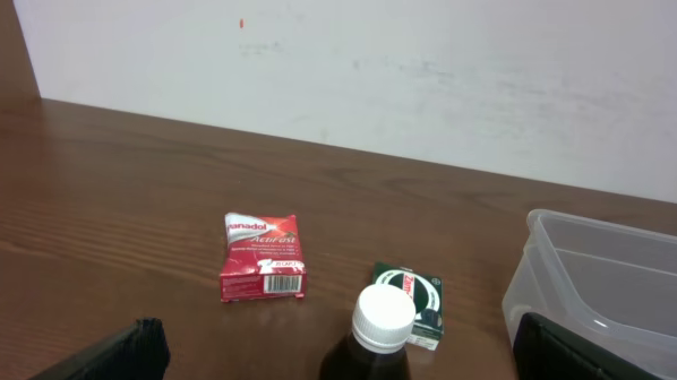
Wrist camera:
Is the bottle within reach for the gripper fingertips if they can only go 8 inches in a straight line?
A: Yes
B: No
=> A: Yes
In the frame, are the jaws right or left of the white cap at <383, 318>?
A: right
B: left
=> B: left
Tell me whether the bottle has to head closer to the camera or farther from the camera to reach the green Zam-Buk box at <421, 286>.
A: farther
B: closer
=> A: farther
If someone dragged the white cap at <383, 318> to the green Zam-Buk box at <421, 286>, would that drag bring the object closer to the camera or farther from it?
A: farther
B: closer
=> A: farther
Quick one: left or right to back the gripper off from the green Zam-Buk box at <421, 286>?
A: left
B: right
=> A: left
